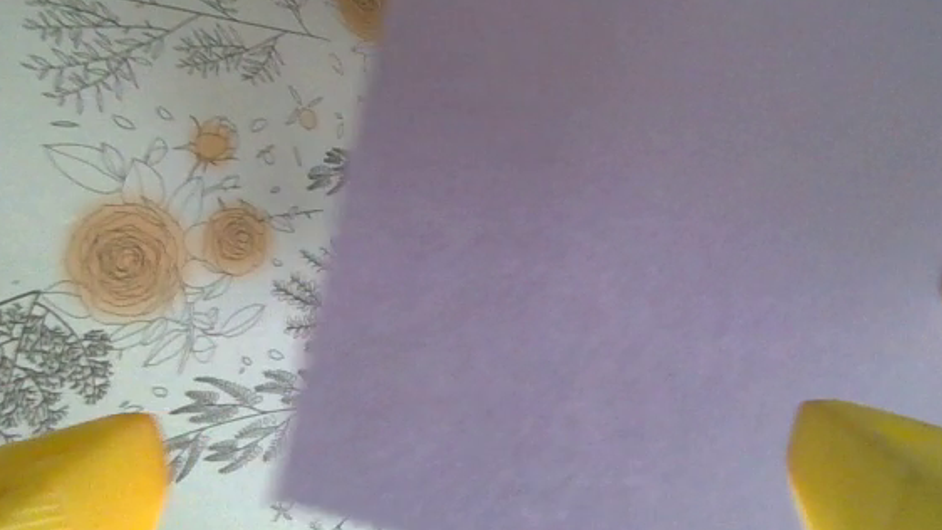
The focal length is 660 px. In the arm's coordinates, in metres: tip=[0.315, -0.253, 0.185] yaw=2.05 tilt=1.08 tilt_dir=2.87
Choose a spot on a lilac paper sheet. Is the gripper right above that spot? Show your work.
Lilac paper sheet: pixel (676, 153)
Going straight down, the gripper lands at: (39, 408)
Offset right in the image ≈ 0.091 m
Offset up in the image ≈ 0.067 m
Image right, in the arm's axes = (cos(yaw), sin(yaw)) = (cos(2.05), sin(2.05)) = (-0.461, 0.887)
Image up, in the arm's axes = (-sin(yaw), cos(yaw)) = (-0.887, -0.461)
Move = offset right × image right + offset up × image up = 0.091 × (-0.461, 0.887) + 0.067 × (-0.887, -0.461) = (-0.101, 0.050) m
Goal = tip + move = (0.315, -0.253) + (-0.101, 0.050) = (0.214, -0.203) m
Distance to move = √((-0.101)² + 0.050²) = 0.113 m
Lined up (within 0.02 m)? 0.113 ≥ 0.02, so no
